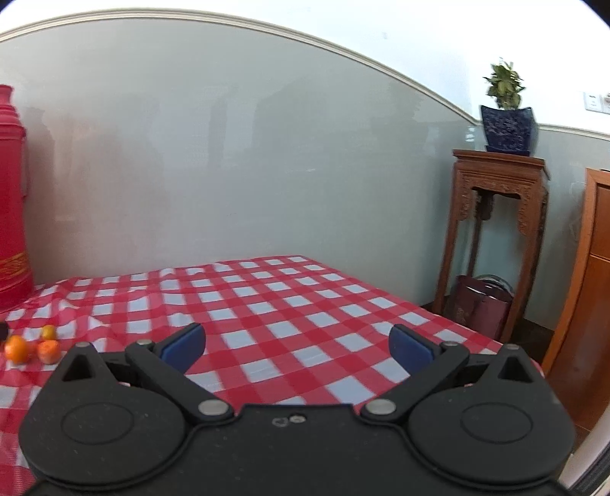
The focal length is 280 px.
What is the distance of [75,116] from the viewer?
361mm

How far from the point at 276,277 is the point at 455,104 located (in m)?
1.04

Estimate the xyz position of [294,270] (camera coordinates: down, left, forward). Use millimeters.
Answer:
(22, 7, 559)

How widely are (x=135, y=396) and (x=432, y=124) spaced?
1094 millimetres

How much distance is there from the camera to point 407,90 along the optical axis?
0.77 m

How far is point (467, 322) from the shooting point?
31.28 inches

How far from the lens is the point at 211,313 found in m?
0.37

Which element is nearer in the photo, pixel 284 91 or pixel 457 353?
pixel 457 353

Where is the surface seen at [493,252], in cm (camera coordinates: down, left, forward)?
(-3.0, -82.7, 100.1)

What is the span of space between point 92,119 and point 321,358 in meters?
0.57

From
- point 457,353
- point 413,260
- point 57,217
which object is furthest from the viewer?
point 413,260

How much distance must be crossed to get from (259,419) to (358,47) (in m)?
0.91

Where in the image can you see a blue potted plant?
(507, 114)

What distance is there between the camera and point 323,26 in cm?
58.1

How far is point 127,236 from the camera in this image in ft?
1.58

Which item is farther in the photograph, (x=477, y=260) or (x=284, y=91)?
(x=477, y=260)

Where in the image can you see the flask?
(12, 198)

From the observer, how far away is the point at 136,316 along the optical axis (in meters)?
0.33

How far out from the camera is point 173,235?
53.0 centimetres
